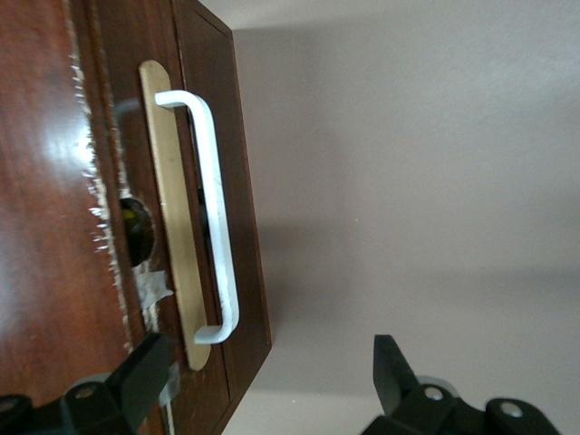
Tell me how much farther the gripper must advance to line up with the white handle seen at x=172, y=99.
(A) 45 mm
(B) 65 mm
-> B
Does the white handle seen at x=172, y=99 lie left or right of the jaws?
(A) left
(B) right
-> A
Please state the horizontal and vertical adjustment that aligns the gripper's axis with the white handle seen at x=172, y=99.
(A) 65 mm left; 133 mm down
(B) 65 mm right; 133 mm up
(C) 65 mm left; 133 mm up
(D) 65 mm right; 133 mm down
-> C
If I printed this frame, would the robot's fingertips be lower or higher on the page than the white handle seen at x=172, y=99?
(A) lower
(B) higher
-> A
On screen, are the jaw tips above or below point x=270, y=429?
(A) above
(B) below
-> A
